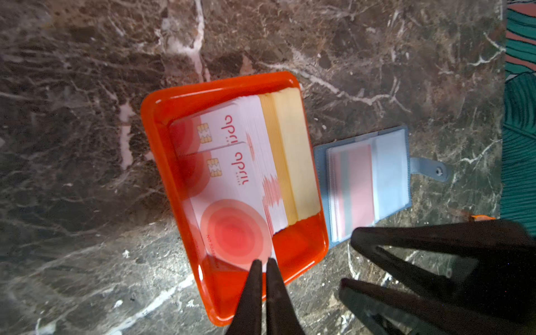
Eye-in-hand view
[request] In a straight line, how far is the orange tray at <300, 242> from the fingertips?
a) 7 cm
b) 10 cm
c) 5 cm
d) 15 cm
[reply] a
